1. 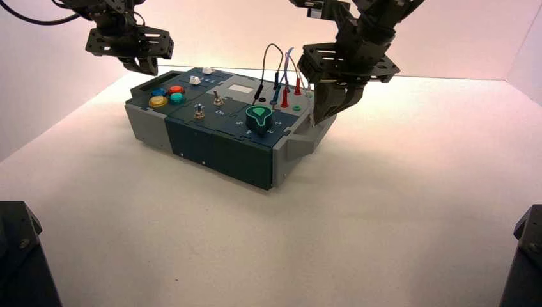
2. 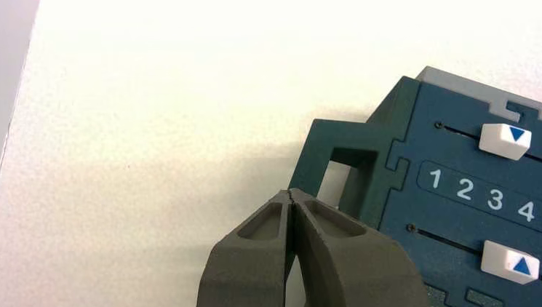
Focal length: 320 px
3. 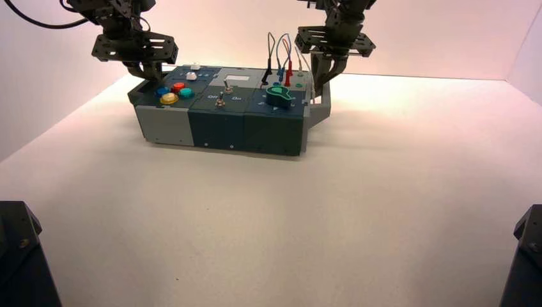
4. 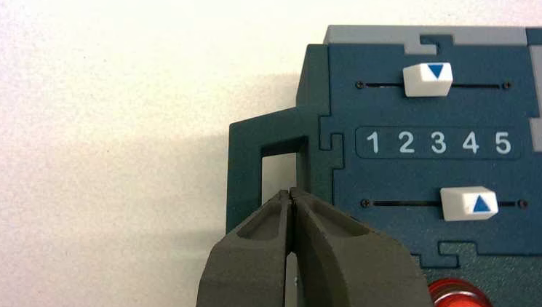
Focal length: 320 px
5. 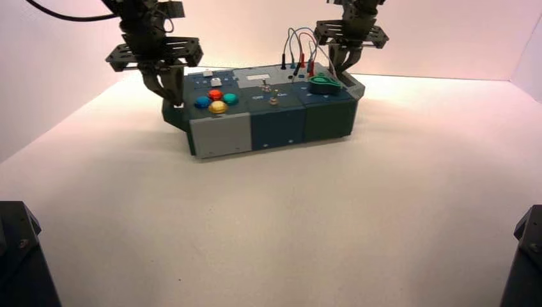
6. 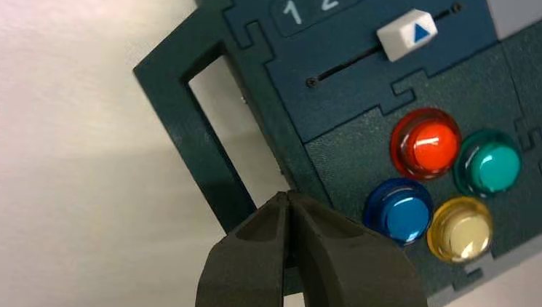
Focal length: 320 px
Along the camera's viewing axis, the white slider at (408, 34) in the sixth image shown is 0.122 metres out.
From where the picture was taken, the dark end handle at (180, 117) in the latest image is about 0.127 metres away.
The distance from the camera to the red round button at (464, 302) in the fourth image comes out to 0.128 metres.
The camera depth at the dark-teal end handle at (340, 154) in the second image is 0.174 metres.
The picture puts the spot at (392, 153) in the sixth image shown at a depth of 0.141 metres.
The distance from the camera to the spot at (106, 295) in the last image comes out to 0.230 metres.
